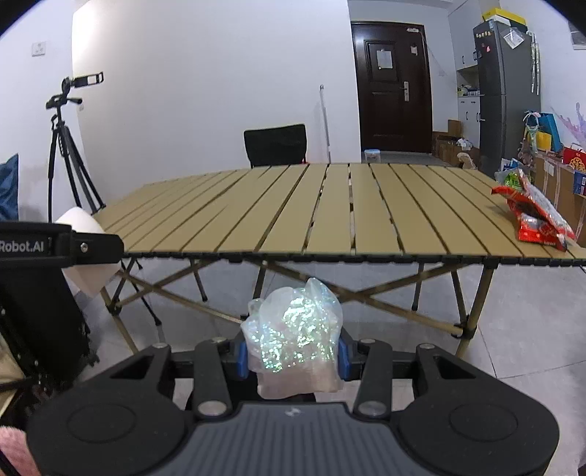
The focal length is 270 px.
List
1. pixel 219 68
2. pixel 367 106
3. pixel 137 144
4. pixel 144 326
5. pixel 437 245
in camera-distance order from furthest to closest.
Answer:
pixel 367 106 > pixel 137 144 > pixel 219 68 > pixel 144 326 > pixel 437 245

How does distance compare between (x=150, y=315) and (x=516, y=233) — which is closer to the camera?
(x=516, y=233)

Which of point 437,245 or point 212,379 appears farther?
point 437,245

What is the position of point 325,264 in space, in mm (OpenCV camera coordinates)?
(136, 1, 1213)

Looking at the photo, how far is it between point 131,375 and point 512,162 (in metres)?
2.852

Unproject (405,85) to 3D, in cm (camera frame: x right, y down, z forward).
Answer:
(164.2, -265.3, 314.8)

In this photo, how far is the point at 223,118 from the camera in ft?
5.980

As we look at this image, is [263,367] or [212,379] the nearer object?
[212,379]

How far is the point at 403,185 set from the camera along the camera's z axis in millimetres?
540

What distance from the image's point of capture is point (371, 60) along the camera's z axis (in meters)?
3.063

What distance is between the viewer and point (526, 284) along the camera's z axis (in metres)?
0.899

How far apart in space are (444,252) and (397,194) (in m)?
0.220

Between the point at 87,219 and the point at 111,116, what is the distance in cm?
280.5

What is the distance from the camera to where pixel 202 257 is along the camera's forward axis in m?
0.353

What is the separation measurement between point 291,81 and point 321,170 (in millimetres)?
1379

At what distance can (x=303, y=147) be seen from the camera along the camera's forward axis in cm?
142.1

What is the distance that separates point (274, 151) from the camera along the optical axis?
1.448 metres

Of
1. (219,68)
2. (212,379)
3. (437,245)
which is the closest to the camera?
(212,379)

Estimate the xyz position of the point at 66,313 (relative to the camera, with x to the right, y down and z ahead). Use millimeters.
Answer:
(-769, 164, 663)

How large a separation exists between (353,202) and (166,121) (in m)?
2.166

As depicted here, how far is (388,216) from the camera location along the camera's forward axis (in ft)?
1.285

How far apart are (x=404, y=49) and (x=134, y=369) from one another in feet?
14.947

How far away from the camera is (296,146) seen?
141.8 centimetres
